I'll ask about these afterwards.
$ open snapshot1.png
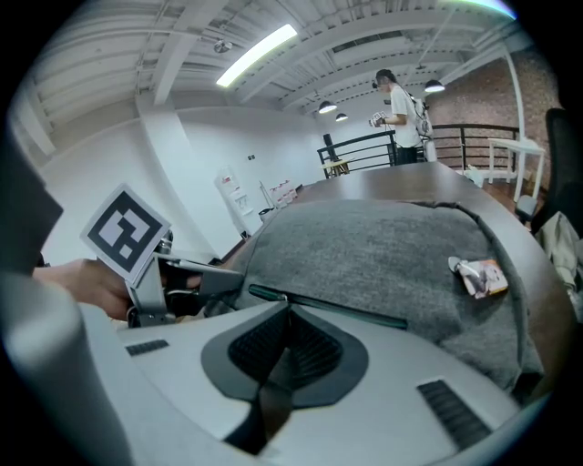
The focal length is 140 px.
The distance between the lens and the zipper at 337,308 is 95 mm.
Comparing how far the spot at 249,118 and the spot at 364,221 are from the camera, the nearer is the spot at 364,221.
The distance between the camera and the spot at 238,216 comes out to 2247 mm.
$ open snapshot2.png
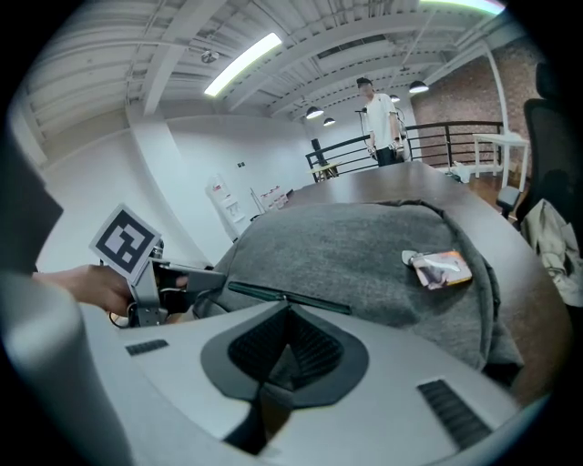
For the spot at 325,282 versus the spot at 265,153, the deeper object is the spot at 265,153.
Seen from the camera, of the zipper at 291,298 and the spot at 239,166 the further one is the spot at 239,166.
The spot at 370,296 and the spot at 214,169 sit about 2818 mm from each other.
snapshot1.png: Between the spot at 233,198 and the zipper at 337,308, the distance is 2361 mm.
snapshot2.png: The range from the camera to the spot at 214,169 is 2151 mm.
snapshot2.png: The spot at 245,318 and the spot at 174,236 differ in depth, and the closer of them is the spot at 245,318.
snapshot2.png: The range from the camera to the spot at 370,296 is 107 mm.
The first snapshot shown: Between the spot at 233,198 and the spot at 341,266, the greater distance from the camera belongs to the spot at 233,198.
